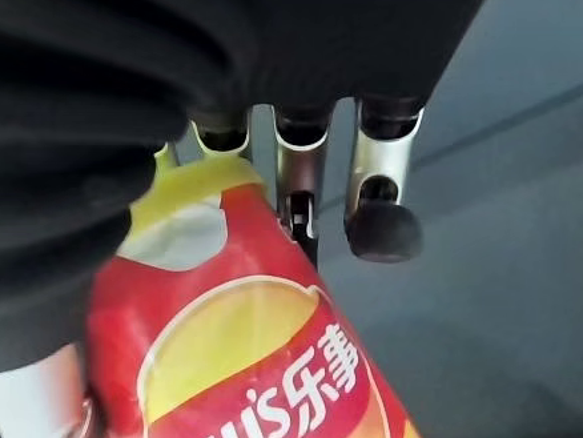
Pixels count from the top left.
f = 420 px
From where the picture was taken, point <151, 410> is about 7.8 cm away.
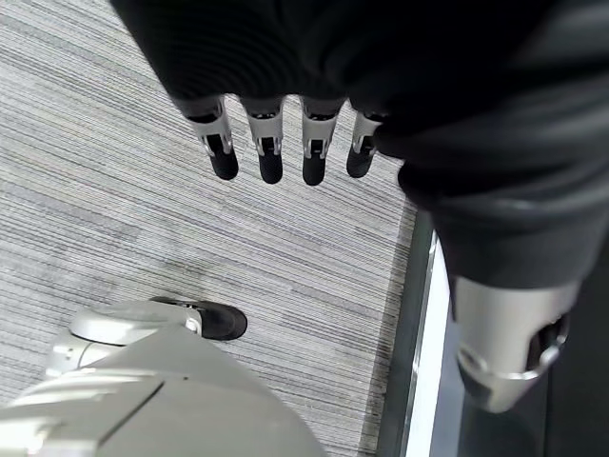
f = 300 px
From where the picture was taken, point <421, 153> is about 7.4 cm away.
